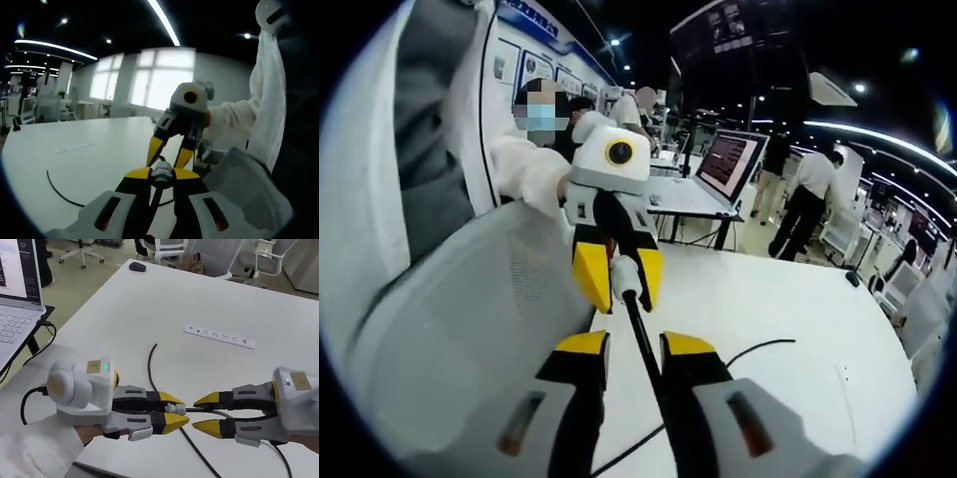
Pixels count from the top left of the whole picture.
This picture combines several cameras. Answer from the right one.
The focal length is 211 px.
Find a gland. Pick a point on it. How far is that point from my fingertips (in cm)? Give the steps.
Where the fingertips would meet: pixel (643, 336), depth ~ 12.5 cm
Gland: pixel (623, 275), depth ~ 13.4 cm
Ahead = object depth - fingertip depth = 13.4 - 12.5 = 0.9 cm
Right of the fingertips ~ -1.3 cm
Down from the fingertips ~ -3.9 cm
Distance = sqrt(ahead**2 + right**2 + down**2) = sqrt(0.9**2 + (-1.3)**2 + (-3.9)**2) = 4.2 cm
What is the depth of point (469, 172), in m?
0.207
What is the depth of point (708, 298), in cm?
45.0
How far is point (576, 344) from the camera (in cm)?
9.2
